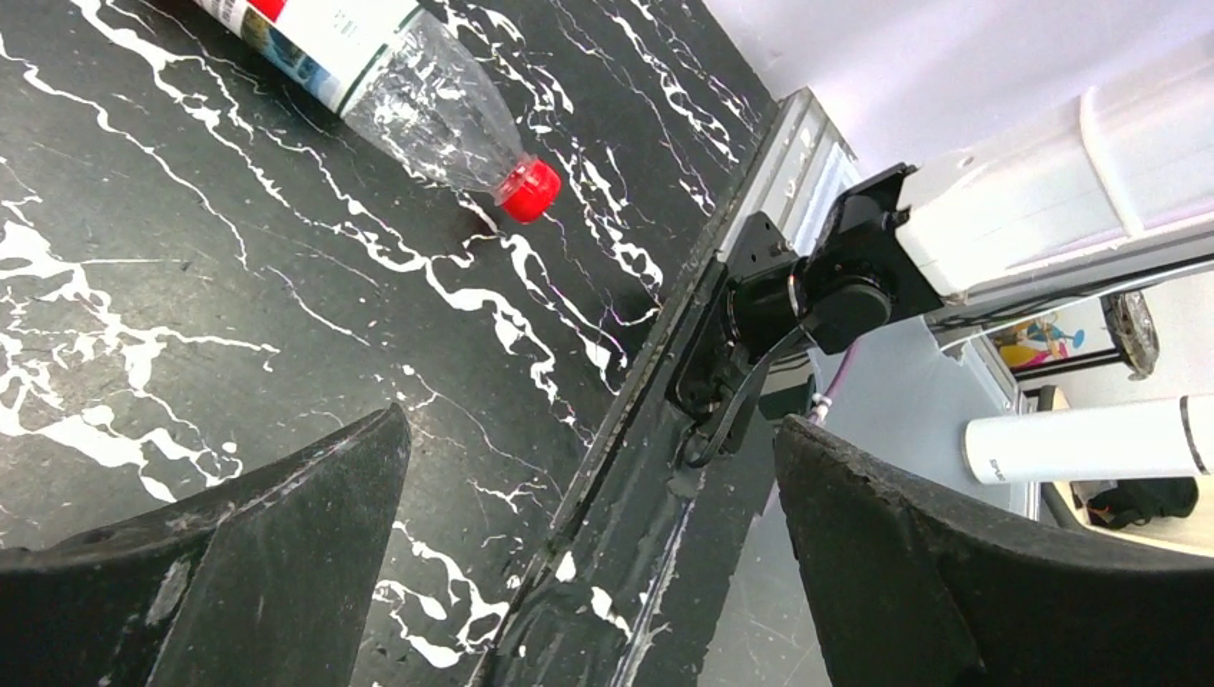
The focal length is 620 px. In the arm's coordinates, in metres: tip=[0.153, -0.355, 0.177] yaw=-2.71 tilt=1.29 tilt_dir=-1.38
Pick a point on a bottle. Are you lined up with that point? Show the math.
Bottle: at (372, 56)
Where the gripper would land if it went straight down: (355, 484)
Error right in the picture ~ -0.035 m (measured parallel to the ground, though from here the point appears right of the landing spot)
Error up in the picture ~ 0.169 m
Picture right, in the arm's axes = (cos(yaw), sin(yaw)) = (cos(-2.71), sin(-2.71)) = (-0.908, -0.418)
Picture up, in the arm's axes = (-sin(yaw), cos(yaw)) = (0.418, -0.908)
Move = error right * picture right + error up * picture up = -0.035 * (-0.908, -0.418) + 0.169 * (0.418, -0.908) = (0.102, -0.139) m
Goal = tip + move = (0.153, -0.355) + (0.102, -0.139) = (0.255, -0.494) m
Distance to move = sqrt(0.102**2 + (-0.139)**2) = 0.172 m
Lined up (within 0.02 m)? 0.172 >= 0.02, so no
